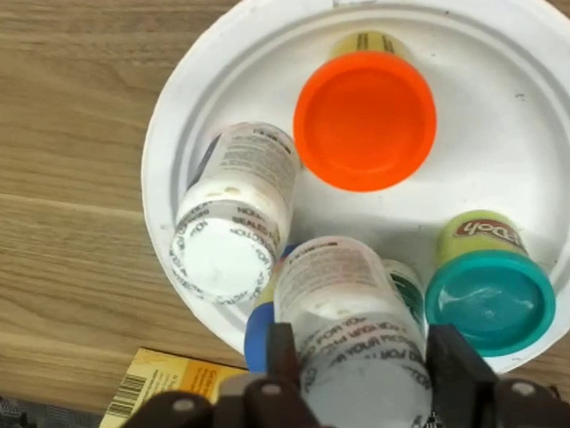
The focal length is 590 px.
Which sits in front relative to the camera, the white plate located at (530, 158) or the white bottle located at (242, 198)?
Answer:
The white bottle.
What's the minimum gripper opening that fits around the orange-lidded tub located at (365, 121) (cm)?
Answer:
5.1 cm.
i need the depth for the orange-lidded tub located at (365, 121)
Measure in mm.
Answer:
210 mm.
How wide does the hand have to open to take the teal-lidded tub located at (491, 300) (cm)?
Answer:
4.7 cm.
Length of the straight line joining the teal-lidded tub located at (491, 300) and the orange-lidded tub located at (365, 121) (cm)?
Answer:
9.2 cm.
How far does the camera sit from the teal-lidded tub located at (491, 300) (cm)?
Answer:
24.1 cm.
